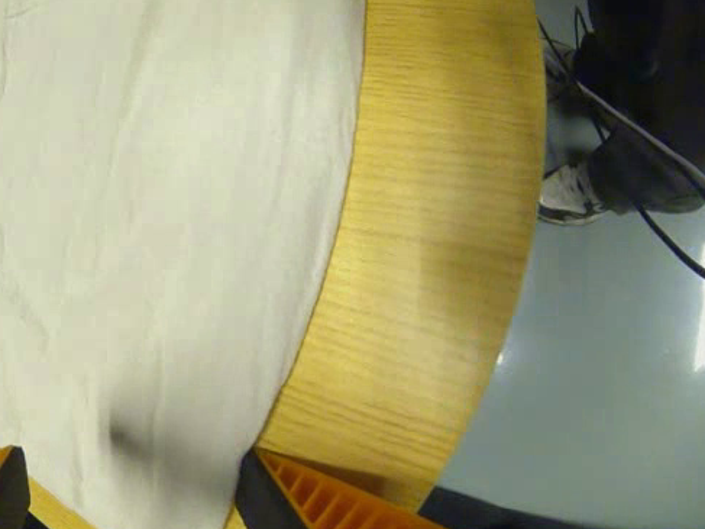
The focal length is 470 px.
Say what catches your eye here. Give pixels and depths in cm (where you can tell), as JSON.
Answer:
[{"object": "shiny grey floor", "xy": [634, 389]}, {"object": "wooden table", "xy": [432, 171], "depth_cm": 12.3}]

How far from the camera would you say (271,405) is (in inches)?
5.22

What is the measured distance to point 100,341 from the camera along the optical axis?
0.491 ft

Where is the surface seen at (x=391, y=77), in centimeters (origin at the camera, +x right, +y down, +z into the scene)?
(1.6, -5.9, 12.6)

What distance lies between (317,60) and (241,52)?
0.091 ft

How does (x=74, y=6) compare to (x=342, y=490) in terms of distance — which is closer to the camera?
(x=342, y=490)

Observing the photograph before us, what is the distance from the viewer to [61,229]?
0.517 feet

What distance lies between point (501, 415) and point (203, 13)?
0.566 ft

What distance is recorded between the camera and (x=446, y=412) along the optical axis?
0.395ft

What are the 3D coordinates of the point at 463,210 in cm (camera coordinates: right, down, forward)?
(3.1, -1.5, 12.1)

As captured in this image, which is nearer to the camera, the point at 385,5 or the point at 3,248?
the point at 385,5

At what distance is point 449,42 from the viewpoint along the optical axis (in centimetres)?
12.1

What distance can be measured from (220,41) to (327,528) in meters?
0.166

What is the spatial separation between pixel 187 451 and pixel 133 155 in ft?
0.397

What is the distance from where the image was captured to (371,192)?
0.128 m

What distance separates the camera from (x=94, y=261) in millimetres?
152

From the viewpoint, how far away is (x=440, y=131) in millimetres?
122
